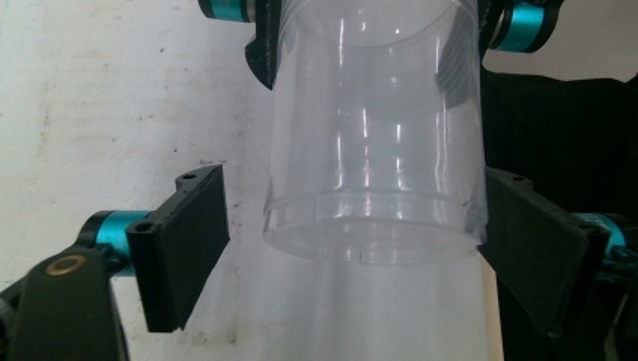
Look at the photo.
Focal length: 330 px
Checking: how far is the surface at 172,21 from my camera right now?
8.5 in

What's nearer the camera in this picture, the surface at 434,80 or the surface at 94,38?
The surface at 434,80

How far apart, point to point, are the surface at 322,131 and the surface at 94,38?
8.4 in

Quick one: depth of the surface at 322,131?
3.0 in

